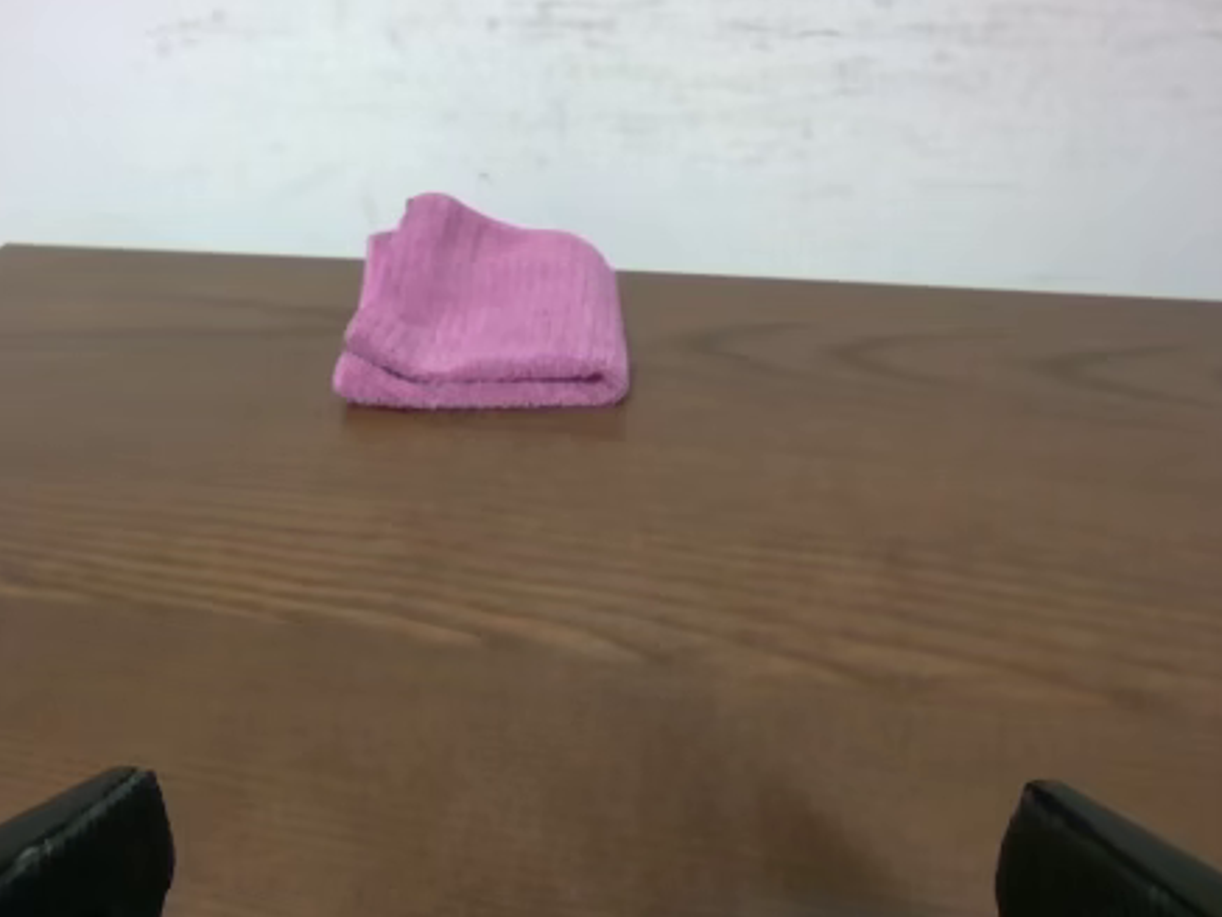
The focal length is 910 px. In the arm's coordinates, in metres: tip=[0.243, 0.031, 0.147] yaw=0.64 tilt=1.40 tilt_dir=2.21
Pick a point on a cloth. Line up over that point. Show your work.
Cloth: pixel (487, 320)
Going straight down, the gripper lands: below the picture
Error right in the picture ≈ -0.050 m
Error up in the picture ≈ 0.391 m
Picture right, in the arm's axes = (cos(yaw), sin(yaw)) = (cos(0.64), sin(0.64)) = (0.802, 0.597)
Picture up, in the arm's axes = (-sin(yaw), cos(yaw)) = (-0.597, 0.802)
Move = error right * picture right + error up * picture up = -0.050 * (0.802, 0.597) + 0.391 * (-0.597, 0.802) = (-0.274, 0.284) m
Target = tip + move = (0.243, 0.031) + (-0.274, 0.284) = (-0.031, 0.315) m
Distance to move = sqrt((-0.274)^2 + 0.284^2) = 0.395 m
Lined up already (within 0.02 m)? 0.395 >= 0.02, so no
